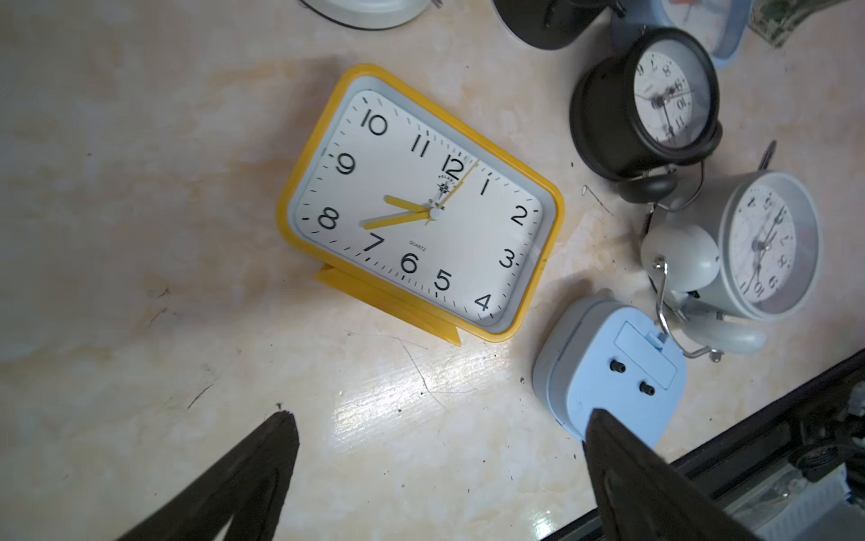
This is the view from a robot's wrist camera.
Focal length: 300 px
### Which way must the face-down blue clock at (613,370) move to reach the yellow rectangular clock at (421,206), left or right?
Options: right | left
left

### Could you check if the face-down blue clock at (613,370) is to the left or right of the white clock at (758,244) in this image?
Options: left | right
left

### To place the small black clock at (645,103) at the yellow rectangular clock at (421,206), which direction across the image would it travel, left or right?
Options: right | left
left

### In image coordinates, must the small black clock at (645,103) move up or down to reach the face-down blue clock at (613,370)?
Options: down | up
down

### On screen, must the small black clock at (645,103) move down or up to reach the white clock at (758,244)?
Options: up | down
down

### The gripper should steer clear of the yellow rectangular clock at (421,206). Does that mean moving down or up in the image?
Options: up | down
down

